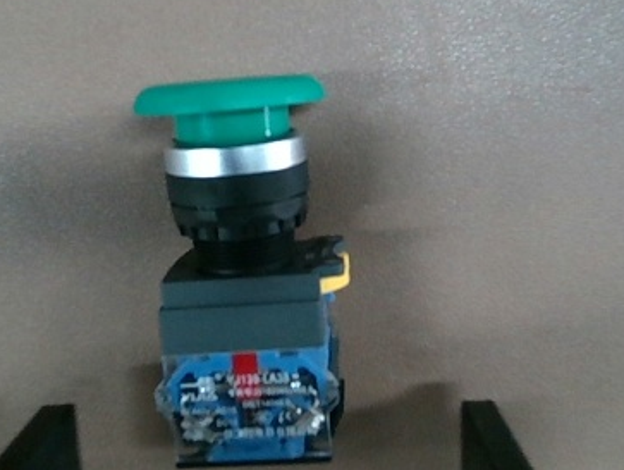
Find the distance between the button @ (244, 276) and the camera. (in millimetres)

131 millimeters

I'm checking: the spot at (198, 142) further than 200 millimeters from the camera? Yes or no?

no

what is distance of the spot at (621, 143) to the camera
(in millimetres)

153 millimeters

Say the depth of the spot at (416, 142). (in millimetres)

154 millimeters

